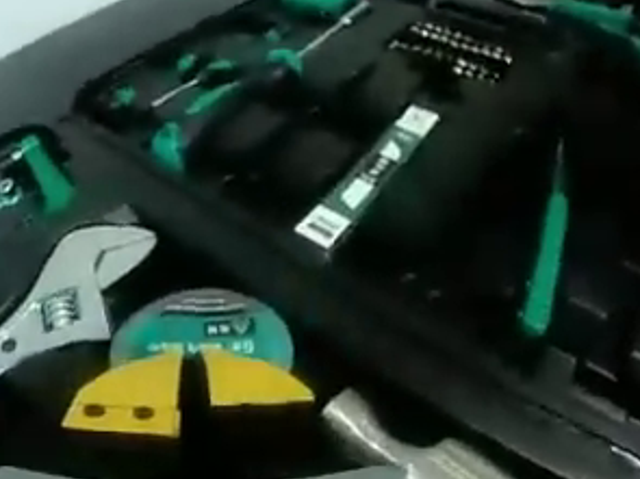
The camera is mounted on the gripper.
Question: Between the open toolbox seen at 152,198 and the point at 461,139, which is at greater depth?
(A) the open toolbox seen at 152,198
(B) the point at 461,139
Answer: B

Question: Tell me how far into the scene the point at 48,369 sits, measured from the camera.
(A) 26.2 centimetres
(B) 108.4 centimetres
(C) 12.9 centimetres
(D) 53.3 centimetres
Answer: C

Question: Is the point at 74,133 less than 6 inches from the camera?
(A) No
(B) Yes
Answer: A

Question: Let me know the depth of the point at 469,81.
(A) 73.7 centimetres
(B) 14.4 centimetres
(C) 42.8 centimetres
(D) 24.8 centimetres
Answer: D

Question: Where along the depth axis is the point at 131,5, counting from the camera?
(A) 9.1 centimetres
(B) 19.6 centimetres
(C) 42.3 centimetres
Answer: C

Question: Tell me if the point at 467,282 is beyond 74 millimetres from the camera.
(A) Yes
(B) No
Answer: A

